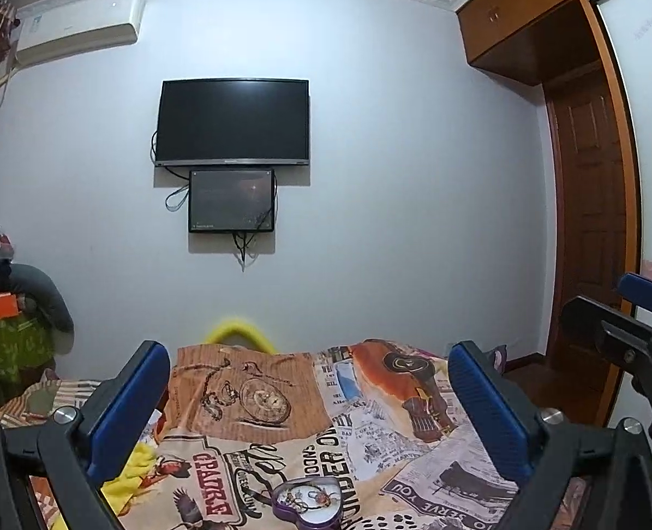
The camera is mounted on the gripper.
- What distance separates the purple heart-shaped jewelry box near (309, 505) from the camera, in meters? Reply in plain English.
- The distance between the lens and the purple heart-shaped jewelry box near (309, 505) is 0.37 m.
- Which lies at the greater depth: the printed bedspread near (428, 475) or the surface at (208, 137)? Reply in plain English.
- Checking the printed bedspread near (428, 475) against the surface at (208, 137), the farther from the camera turns out to be the surface at (208, 137).
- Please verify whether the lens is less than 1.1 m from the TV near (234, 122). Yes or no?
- no
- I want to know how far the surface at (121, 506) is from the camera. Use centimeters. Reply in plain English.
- Along the camera's viewing axis, the surface at (121, 506) is 33 cm out.
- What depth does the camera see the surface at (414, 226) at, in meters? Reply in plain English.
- In this image, the depth of the surface at (414, 226) is roughly 1.75 m.
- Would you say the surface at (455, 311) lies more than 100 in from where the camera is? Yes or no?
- no
